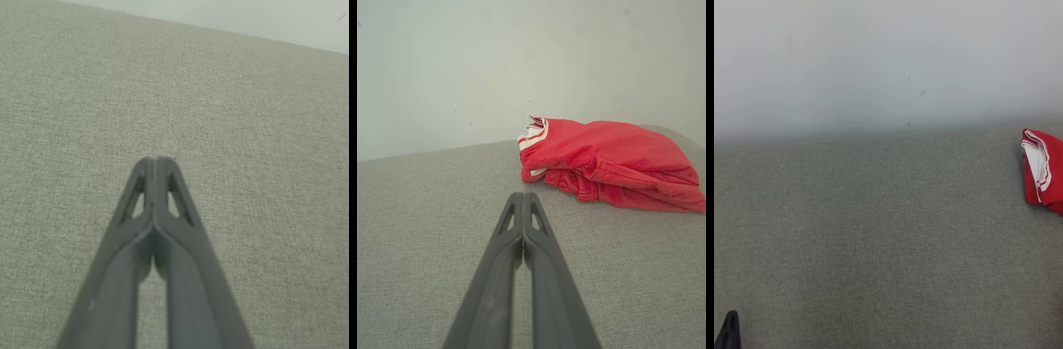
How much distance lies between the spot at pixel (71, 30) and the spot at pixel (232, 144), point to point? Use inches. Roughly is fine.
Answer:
around 8 inches
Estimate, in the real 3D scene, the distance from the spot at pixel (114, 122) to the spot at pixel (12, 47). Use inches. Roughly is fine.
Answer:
around 5 inches
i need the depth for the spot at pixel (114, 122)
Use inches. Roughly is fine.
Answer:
around 10 inches
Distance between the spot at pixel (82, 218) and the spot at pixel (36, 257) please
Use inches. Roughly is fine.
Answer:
around 1 inch
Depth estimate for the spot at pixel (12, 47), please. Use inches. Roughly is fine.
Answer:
around 11 inches
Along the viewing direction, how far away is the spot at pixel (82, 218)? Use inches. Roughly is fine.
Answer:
around 8 inches
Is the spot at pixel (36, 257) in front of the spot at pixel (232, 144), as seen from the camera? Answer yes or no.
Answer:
yes
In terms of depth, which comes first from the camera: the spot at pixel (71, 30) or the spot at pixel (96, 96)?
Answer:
the spot at pixel (96, 96)
